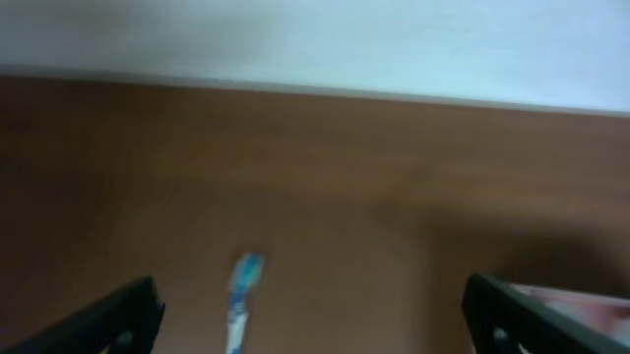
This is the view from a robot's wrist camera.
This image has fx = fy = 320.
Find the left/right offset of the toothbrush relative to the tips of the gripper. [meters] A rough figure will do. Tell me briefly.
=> Roughly 0.08 m left for the toothbrush.
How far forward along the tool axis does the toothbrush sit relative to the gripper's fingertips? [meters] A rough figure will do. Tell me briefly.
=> 0.23 m ahead.
